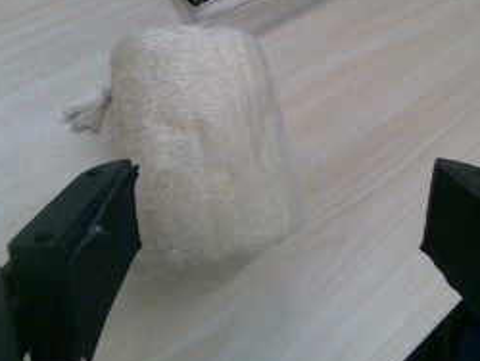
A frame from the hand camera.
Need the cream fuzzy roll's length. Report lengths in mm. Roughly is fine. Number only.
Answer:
72
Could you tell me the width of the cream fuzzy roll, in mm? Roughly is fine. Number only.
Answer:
51
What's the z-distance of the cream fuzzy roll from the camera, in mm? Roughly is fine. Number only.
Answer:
129
